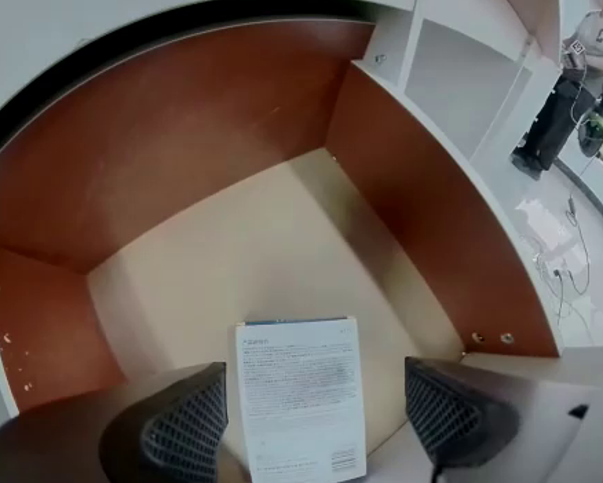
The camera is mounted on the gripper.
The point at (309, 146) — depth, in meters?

approximately 0.208 meters

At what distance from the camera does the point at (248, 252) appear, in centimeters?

approximately 17.2 centimeters

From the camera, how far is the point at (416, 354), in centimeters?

approximately 15.9 centimeters

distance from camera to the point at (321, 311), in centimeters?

approximately 16.3 centimeters

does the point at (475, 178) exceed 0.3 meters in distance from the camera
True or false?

false

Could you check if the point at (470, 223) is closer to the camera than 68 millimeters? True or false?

false

